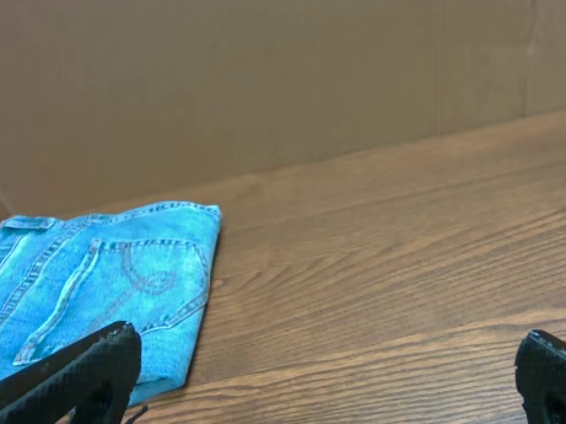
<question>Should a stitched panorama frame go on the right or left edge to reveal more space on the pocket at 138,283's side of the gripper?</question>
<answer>Left.</answer>
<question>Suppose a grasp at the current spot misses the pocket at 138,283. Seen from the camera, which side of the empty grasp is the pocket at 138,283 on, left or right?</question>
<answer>Left.</answer>
